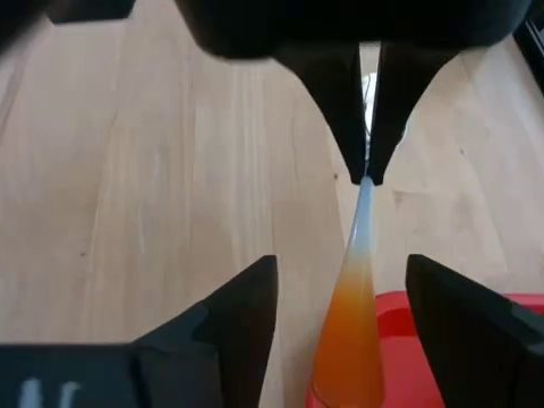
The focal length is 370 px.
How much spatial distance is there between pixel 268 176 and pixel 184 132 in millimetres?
56

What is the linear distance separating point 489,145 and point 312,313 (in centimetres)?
23.8

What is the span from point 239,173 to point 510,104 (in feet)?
1.016

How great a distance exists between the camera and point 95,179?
0.634ft

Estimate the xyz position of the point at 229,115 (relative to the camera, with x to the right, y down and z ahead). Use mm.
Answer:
(-27, -57, 237)

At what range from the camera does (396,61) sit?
104mm

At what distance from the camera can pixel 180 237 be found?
0.632ft

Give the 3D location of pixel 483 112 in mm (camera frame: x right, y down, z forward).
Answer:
(203, -88, 332)

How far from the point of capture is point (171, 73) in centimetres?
23.8

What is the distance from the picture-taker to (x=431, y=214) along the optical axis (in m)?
0.253

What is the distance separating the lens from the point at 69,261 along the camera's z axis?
0.567 feet

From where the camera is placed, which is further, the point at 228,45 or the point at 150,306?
the point at 150,306

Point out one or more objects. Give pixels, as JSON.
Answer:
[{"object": "spoon", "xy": [351, 297]}]

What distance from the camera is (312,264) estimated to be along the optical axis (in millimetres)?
208

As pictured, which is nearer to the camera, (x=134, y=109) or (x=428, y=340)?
(x=428, y=340)

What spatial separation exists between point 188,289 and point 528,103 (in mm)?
399

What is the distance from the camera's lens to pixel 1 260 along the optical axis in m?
0.166

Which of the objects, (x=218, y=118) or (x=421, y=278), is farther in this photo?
(x=218, y=118)
